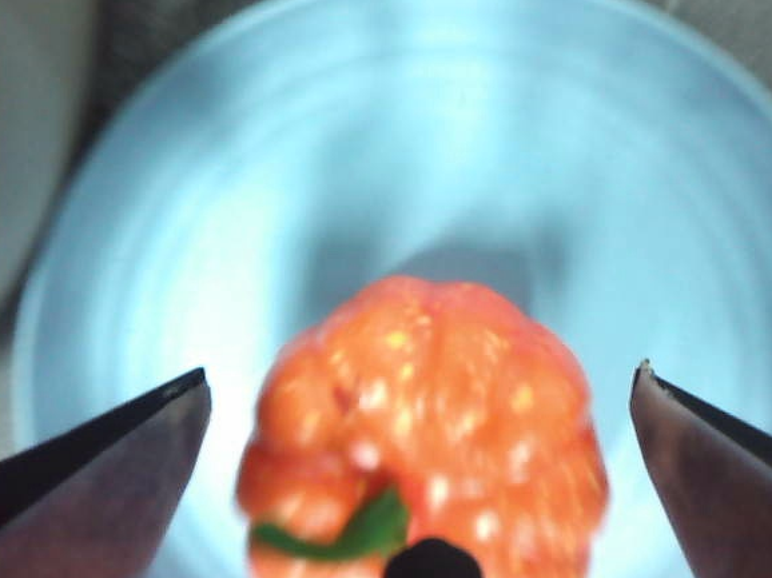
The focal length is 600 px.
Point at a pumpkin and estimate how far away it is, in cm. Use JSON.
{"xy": [434, 443], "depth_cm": 11.1}
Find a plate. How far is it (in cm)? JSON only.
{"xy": [413, 123], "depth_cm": 16.0}
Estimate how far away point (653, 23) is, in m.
0.134
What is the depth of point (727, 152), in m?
0.148
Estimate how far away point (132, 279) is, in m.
0.157
